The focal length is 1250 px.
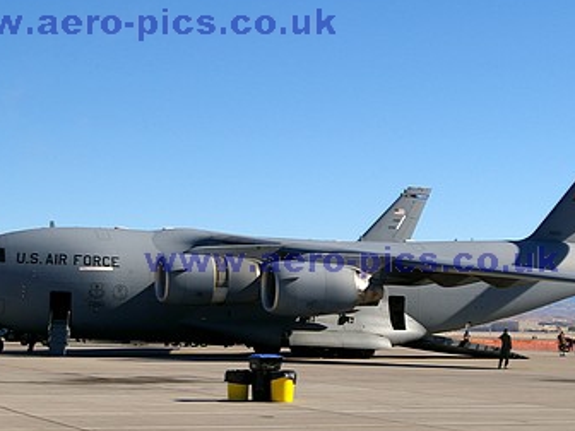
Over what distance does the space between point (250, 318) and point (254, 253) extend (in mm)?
2172

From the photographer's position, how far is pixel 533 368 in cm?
4041

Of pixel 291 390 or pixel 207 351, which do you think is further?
pixel 207 351

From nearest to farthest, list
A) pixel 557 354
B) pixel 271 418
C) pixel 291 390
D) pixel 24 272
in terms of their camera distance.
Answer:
pixel 271 418 < pixel 291 390 < pixel 24 272 < pixel 557 354

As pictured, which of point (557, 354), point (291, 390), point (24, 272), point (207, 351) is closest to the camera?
point (291, 390)

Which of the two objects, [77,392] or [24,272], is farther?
[24,272]

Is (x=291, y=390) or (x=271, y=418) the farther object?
(x=291, y=390)

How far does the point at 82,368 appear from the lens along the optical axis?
32121mm

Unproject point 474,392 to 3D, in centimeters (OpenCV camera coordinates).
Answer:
(383, 363, 2527)

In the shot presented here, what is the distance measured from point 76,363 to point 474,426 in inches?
775

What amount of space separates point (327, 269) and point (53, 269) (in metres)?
8.57

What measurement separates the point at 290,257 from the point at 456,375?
9233 millimetres

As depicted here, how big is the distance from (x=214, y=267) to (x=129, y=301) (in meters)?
3.16

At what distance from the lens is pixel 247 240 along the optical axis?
41.2 m

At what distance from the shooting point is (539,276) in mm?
38038

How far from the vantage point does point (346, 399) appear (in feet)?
74.0

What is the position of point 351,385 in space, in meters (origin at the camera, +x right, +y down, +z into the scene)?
(1.40, 3.72, 27.09)

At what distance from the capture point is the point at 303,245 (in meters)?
41.3

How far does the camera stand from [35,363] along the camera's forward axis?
34.5 metres

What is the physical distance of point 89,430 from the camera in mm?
15869

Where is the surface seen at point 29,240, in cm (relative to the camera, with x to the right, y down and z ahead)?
(-811, 79, 3977)

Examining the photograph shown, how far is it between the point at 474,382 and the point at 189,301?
39.0 ft

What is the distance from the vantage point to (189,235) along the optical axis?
41.5 meters
